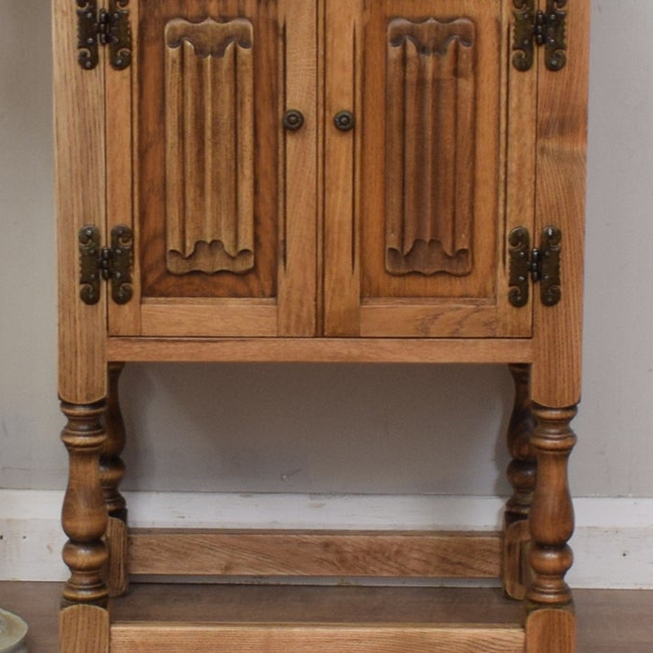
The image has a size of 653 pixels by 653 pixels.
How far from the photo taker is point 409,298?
4.53 meters

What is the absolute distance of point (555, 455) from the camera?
4.65 metres

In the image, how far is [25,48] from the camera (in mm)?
5319

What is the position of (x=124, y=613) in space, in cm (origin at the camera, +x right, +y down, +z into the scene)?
(-31, 44, 526)

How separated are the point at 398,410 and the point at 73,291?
1.09m

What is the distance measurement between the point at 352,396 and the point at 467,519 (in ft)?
0.92

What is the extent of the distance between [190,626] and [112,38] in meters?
0.86

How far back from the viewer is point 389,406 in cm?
549

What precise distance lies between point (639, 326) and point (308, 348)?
106 centimetres

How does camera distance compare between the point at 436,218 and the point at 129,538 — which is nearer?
the point at 436,218

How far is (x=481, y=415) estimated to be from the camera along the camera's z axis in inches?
216

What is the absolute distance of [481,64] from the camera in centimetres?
442

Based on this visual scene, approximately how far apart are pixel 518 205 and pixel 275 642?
714mm

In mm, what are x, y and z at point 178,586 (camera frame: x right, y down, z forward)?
(-234, 410, 5481)

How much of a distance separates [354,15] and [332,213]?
0.86 ft

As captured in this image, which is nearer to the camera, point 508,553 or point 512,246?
point 512,246

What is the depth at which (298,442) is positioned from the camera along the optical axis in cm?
552

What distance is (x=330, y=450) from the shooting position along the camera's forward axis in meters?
5.52

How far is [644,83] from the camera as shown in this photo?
5.31 m

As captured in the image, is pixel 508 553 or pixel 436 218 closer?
pixel 436 218

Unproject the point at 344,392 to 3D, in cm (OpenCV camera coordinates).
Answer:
(3, 10, 548)
